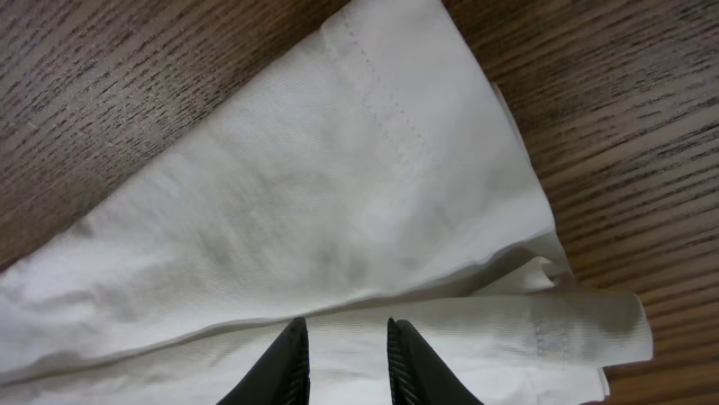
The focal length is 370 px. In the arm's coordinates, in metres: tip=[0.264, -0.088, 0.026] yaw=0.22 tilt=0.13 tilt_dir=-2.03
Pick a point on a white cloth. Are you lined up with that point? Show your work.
White cloth: pixel (345, 197)
Going straight down, the gripper lands at: (364, 260)
Gap right in the image: about -0.006 m
Gap up in the image: about 0.023 m
Image right, in the arm's axes = (cos(yaw), sin(yaw)) = (cos(0.22), sin(0.22)) = (0.976, 0.218)
Image up, in the arm's axes = (-sin(yaw), cos(yaw)) = (-0.218, 0.976)
Move = gap right * image right + gap up * image up = -0.006 * (0.976, 0.218) + 0.023 * (-0.218, 0.976) = (-0.011, 0.021) m
Target = tip + move = (0.264, -0.088) + (-0.011, 0.021) = (0.253, -0.067) m
Distance to move = sqrt((-0.011)^2 + 0.021^2) = 0.024 m
Lined up (within 0.02 m)? 0.024 >= 0.02, so no
